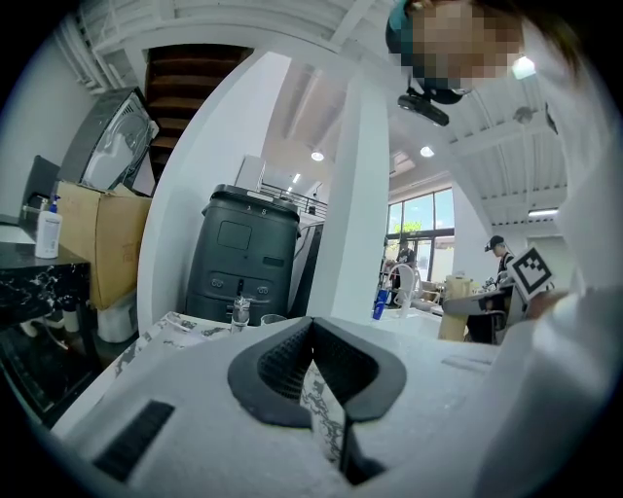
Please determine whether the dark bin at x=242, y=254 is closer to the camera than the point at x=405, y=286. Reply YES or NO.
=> YES
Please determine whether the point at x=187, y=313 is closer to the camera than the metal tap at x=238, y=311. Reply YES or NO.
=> NO
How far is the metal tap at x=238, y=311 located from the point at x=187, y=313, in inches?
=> 22.6in
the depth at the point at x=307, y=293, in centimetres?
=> 100.4cm
